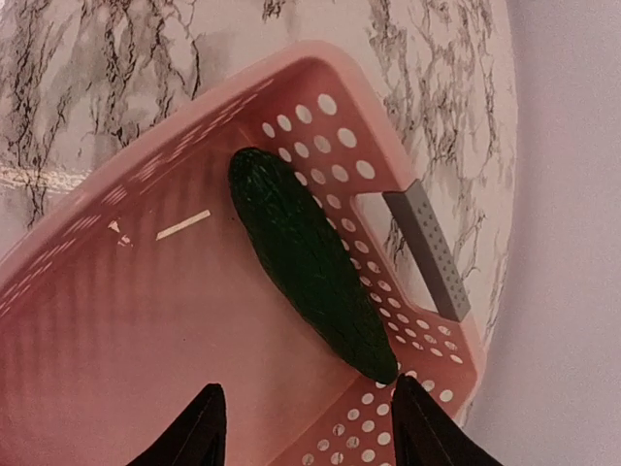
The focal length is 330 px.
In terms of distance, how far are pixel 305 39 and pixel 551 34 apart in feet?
1.204

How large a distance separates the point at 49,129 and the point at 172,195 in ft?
0.237

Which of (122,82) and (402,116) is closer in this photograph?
(122,82)

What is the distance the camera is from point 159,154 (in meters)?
0.091

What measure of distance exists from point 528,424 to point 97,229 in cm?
47.1

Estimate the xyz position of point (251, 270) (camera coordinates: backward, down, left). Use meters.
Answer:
(-0.181, 0.022, 0.028)

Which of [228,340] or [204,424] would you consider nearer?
[204,424]

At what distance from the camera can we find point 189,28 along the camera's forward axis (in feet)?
0.493

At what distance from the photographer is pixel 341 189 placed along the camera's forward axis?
14.8cm

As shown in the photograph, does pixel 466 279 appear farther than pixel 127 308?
Yes

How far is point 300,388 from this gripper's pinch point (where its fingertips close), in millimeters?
123

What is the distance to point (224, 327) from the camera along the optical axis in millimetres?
175

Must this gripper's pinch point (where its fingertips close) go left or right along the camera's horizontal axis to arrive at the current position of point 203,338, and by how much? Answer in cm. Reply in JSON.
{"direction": "left", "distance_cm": 5.5}

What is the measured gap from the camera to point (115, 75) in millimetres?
135

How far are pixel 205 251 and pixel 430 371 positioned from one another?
16.0cm

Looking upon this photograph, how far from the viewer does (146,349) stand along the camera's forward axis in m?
0.154

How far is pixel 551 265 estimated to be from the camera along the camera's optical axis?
311 millimetres

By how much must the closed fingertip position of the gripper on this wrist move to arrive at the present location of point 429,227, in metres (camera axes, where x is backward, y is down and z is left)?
(-0.036, -0.053, -0.050)

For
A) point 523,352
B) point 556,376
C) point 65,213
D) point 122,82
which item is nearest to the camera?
point 65,213

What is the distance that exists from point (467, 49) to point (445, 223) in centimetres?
18.0

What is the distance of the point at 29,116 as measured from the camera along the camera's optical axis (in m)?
0.116

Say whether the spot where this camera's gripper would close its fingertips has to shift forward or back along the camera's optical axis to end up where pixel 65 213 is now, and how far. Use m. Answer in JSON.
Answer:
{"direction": "back", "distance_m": 0.027}

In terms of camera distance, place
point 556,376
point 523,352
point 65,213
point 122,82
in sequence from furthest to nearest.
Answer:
point 523,352, point 556,376, point 122,82, point 65,213

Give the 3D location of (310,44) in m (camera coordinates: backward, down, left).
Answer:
(-0.095, -0.059, -0.002)

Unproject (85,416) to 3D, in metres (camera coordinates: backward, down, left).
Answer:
(-0.137, 0.101, 0.118)

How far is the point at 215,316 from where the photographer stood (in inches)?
6.79

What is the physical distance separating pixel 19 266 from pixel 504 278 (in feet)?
1.357
